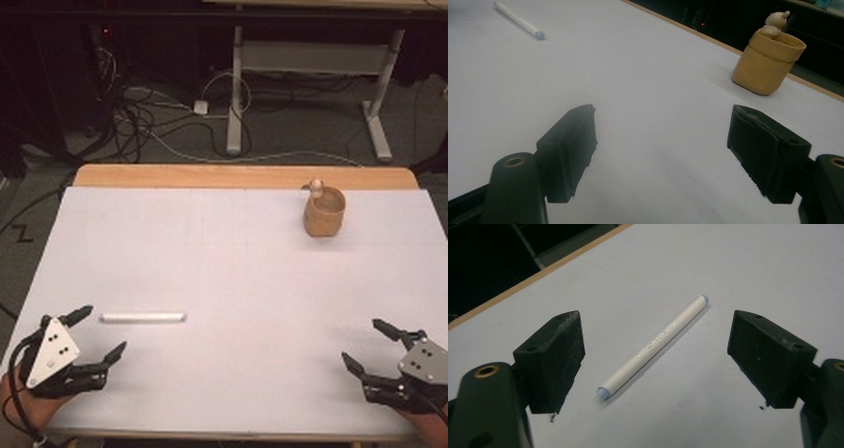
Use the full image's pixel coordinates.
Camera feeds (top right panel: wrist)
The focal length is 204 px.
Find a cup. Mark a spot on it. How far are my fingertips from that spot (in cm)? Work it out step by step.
Where the fingertips would meet: at (661, 123), depth: about 11.2 cm
Cup: at (769, 63), depth: about 27.4 cm
Forward = object depth - fingertip depth = 27.4 - 11.2 = 16.2 cm
Right of the fingertips: about 15.8 cm
Down from the fingertips: about -7.3 cm
Straight-line distance = sqrt(forward^2 + right^2 + down^2) = sqrt(16.2^2 + 15.8^2 + (-7.3)^2) = 23.8 cm
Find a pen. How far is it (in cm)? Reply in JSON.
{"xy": [520, 19], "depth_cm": 32.0}
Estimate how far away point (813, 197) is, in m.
0.062
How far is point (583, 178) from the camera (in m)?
0.150
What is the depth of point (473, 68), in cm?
22.2
